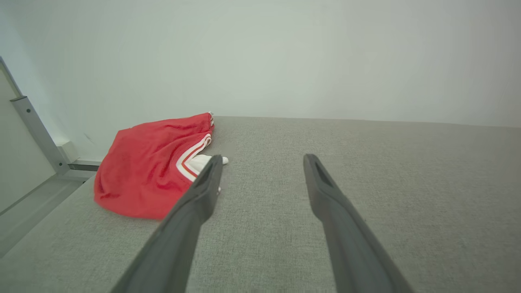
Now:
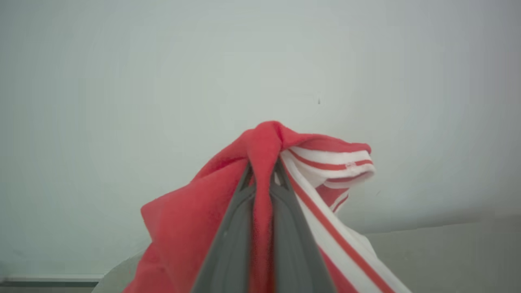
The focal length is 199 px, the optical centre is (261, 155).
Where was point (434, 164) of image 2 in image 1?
[430, 69]
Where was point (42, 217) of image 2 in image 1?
[115, 106]
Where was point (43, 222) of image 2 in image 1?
[116, 111]
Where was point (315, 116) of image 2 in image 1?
[324, 16]
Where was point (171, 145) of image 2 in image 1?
[213, 41]
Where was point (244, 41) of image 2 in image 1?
out of view
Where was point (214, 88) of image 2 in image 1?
out of view
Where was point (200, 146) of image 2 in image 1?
[234, 42]
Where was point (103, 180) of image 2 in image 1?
[163, 72]
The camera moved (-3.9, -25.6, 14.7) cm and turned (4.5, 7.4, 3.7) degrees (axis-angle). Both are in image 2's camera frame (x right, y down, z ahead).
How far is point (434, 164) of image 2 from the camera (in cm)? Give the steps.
Same point in image 1: (430, 69)
Lens distortion: too large to triangulate
Depth ≈ 49.4 cm
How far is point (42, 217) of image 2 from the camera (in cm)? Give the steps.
Same point in image 1: (115, 106)
Lens distortion: too large to triangulate
Depth ≈ 50.0 cm
